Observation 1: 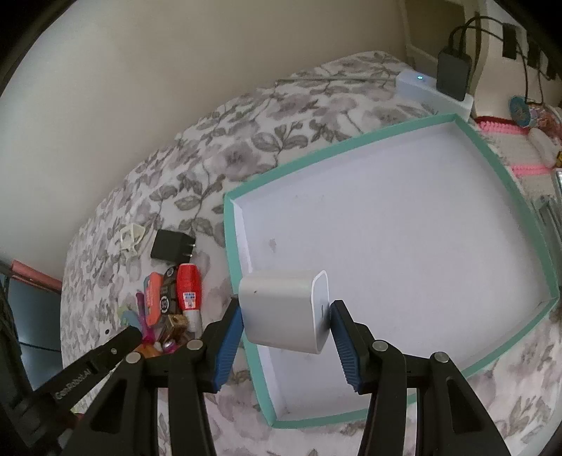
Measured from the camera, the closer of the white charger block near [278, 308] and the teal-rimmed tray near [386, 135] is the white charger block.
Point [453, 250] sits 5.8 inches from the camera.
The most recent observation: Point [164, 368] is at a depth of 2.5 inches.
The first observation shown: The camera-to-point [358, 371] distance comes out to 2.6 inches.
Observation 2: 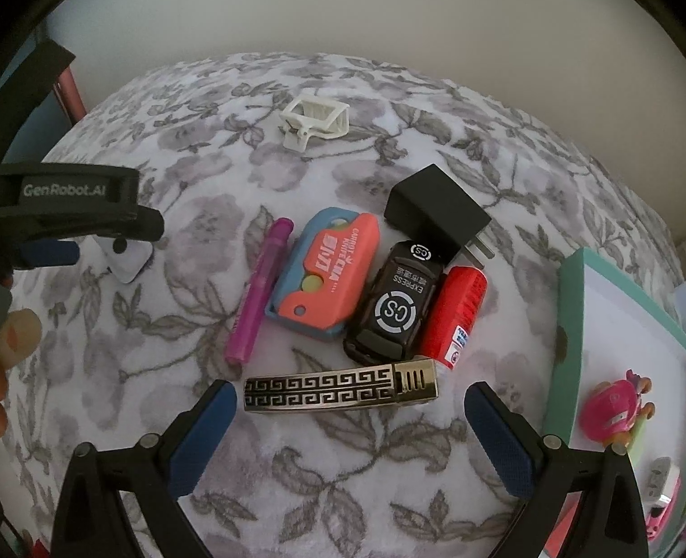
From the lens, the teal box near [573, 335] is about 4.4 inches away.
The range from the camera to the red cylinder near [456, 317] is 4.7 inches.
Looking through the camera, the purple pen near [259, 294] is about 5.1 inches away.
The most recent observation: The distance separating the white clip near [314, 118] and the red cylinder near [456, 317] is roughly 7.3 inches.
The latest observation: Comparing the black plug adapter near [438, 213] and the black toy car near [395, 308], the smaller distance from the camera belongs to the black toy car.
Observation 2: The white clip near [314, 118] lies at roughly 7.9 inches from the camera.
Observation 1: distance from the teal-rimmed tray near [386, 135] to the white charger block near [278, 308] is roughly 7.9 inches
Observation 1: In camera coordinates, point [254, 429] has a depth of 6.2 inches.
